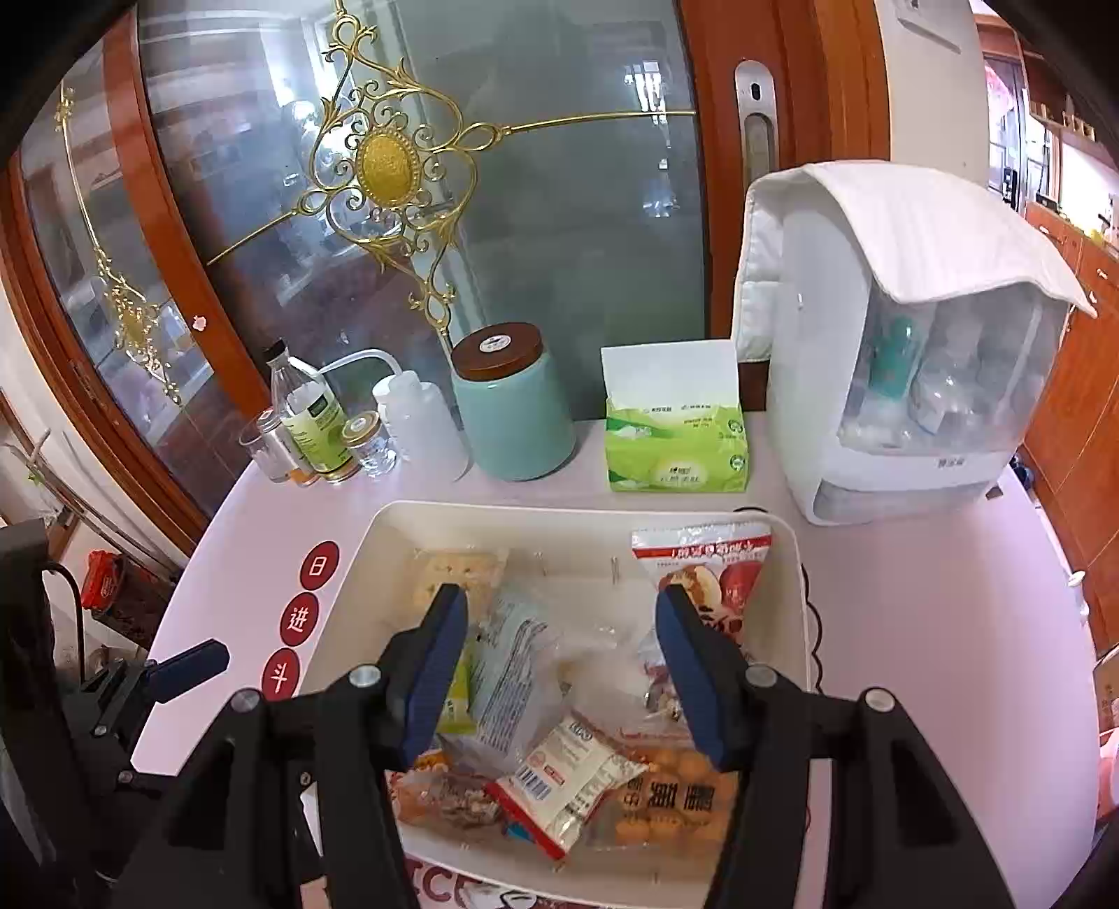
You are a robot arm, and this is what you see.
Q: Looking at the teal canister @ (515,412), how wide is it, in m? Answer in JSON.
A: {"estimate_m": 0.098}
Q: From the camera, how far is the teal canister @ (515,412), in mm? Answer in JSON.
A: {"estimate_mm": 378}
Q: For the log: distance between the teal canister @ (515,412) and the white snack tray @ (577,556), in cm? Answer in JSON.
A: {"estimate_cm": 14.2}
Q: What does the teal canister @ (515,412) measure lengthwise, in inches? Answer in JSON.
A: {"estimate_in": 6.2}
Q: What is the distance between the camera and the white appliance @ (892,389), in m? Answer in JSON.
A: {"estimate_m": 0.270}
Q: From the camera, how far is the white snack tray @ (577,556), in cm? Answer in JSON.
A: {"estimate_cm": 32.5}
